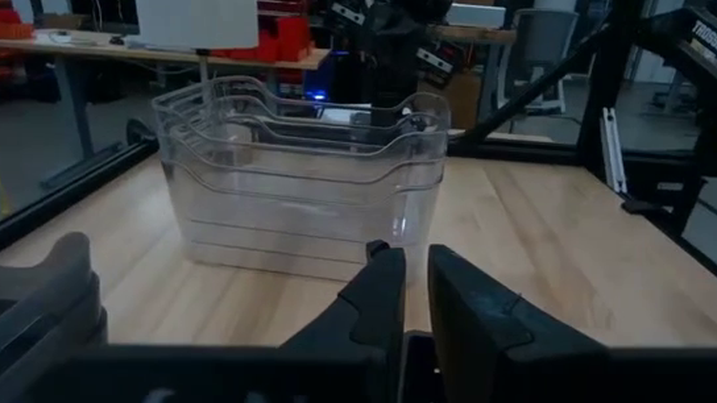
Measure how much further back the point at (544, 269) is relative to the point at (488, 358). Report lengths in inches. Roughly is fine. Reply in plain English.
From the camera, the point at (544, 269) is more distant than the point at (488, 358) by 15in.

Measure how much further back the point at (501, 48) is relative to the point at (551, 138). Report lengths in inches. Roughly is fine. Reply in plain English.
From the camera, the point at (501, 48) is more distant than the point at (551, 138) by 57in.

Measure how much further back the point at (136, 196) is relative to the point at (336, 315). Report lengths in inches. Roughly is fine. Reply in plain English.
From the camera, the point at (136, 196) is more distant than the point at (336, 315) by 19in.

What is the depth value of the point at (575, 254)? Report lengths in inches. Roughly is fine. Reply in plain English.
The camera is separated from the point at (575, 254) by 18in.

Can you estimate how far the point at (136, 196) is from the point at (575, 254)? Report lengths in inches. Roughly is fine. Reply in plain English.
The point at (575, 254) and the point at (136, 196) sit about 21in from each other.

The point at (544, 269) is how far from the point at (336, 315)? Report lengths in inches. Roughly is fine. Reply in plain English.
The point at (336, 315) and the point at (544, 269) sit about 17in from each other.

